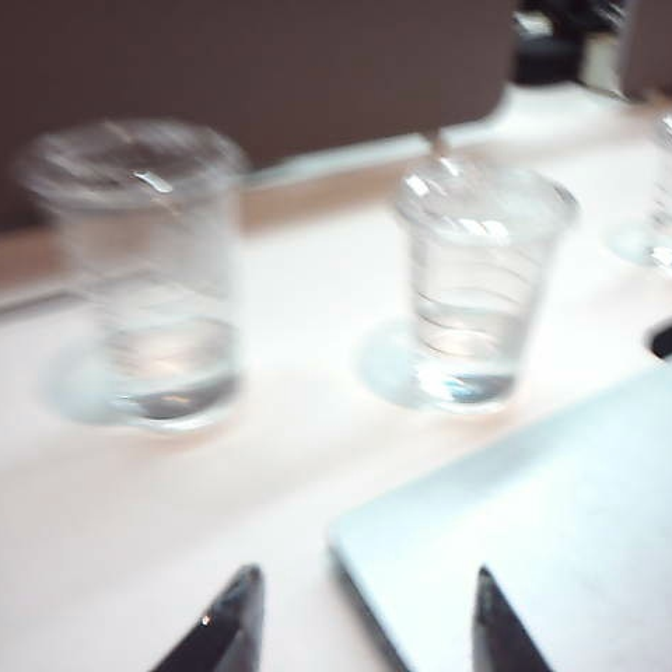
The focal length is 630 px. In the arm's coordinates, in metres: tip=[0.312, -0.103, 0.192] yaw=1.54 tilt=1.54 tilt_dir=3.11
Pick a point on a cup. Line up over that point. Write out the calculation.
Cup: at (485, 224)
Going straight down, the gripper lands: below the image
Gap right in the image ≈ 0.034 m
Gap up in the image ≈ 0.241 m
Image right, in the arm's axes = (cos(yaw), sin(yaw)) = (cos(1.54), sin(1.54)) = (0.031, 1.000)
Image up, in the arm's axes = (-sin(yaw), cos(yaw)) = (-1.000, 0.031)
Move = gap right × image right + gap up × image up = 0.034 × (0.031, 1.000) + 0.241 × (-1.000, 0.031) = (-0.240, 0.041) m
New position = tip + move = (0.312, -0.103) + (-0.240, 0.041) = (0.072, -0.062) m
Distance to move = √((-0.240)² + 0.041²) = 0.243 m
Lined up before moving (within 0.02 m)? 0.243 ≥ 0.02, so no
